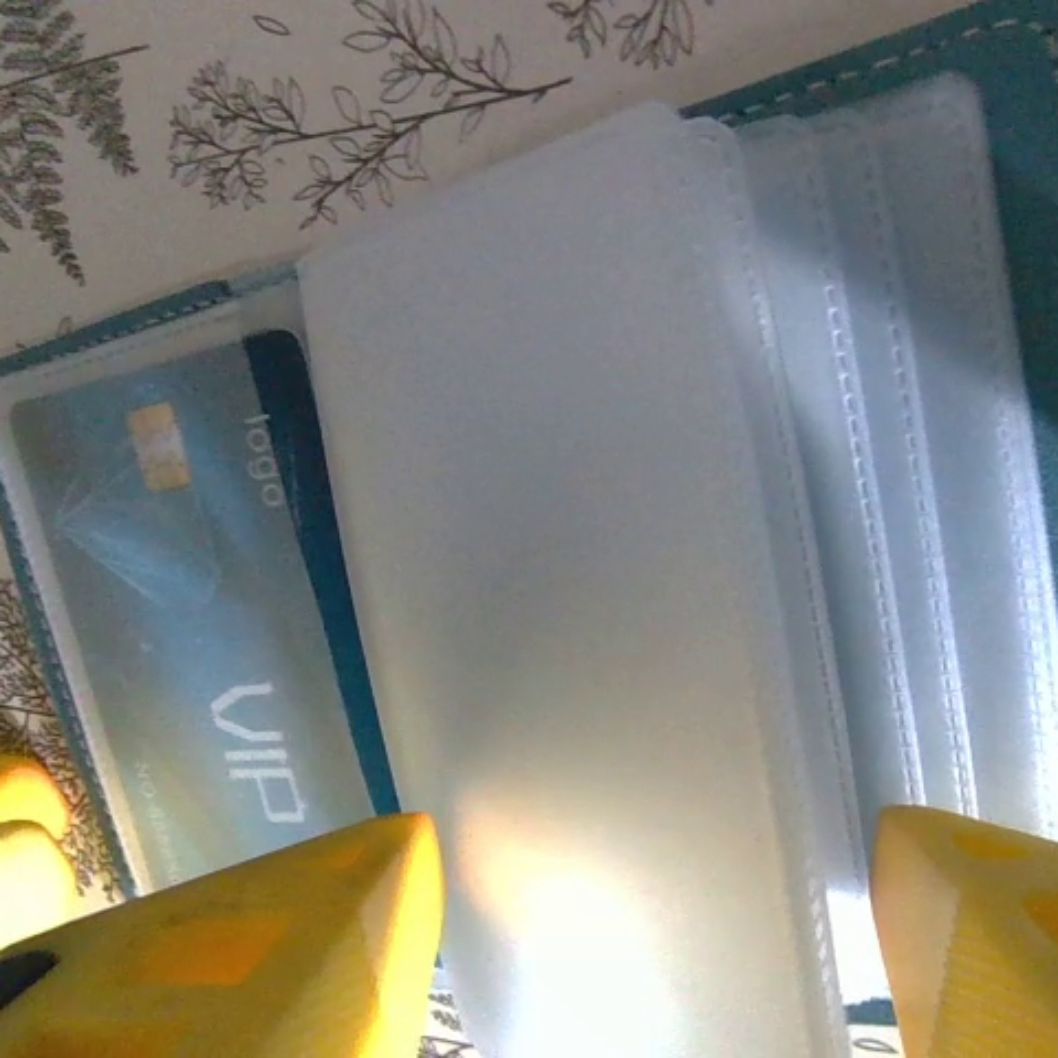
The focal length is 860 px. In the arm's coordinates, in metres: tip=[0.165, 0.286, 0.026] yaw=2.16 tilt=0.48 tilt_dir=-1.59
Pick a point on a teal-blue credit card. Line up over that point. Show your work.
Teal-blue credit card: pixel (170, 598)
Spot straight below the gripper: (658, 856)
Error right in the picture ≈ -0.072 m
Error up in the picture ≈ 0.023 m
Picture right, in the arm's axes = (cos(yaw), sin(yaw)) = (cos(2.16), sin(2.16)) = (-0.556, 0.831)
Picture up, in the arm's axes = (-sin(yaw), cos(yaw)) = (-0.831, -0.556)
Move = error right · picture right + error up · picture up = -0.072 · (-0.556, 0.831) + 0.023 · (-0.831, -0.556) = (0.021, -0.073) m
New position = tip + move = (0.165, 0.286) + (0.021, -0.073) = (0.186, 0.213) m
Length of the move = √(0.021² + (-0.073)²) = 0.076 m
Lined up before moving (within 0.02 m)? 0.076 ≥ 0.02, so no
